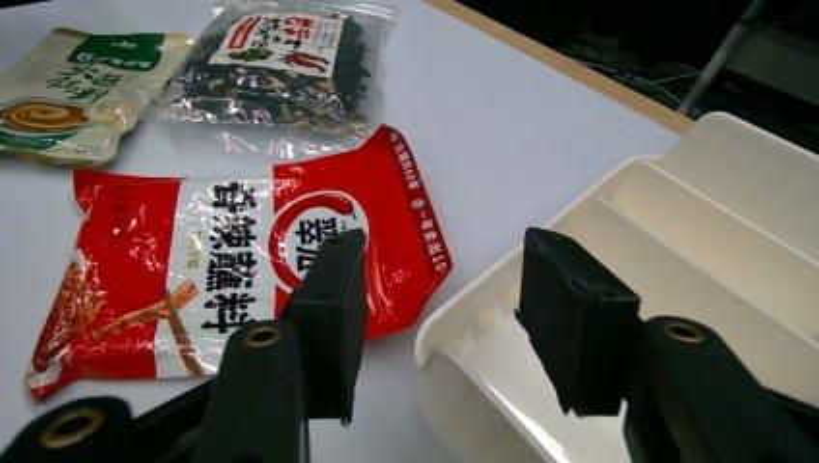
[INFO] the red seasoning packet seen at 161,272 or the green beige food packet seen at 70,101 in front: the red seasoning packet
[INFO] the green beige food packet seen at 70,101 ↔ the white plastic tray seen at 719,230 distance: 0.455 metres
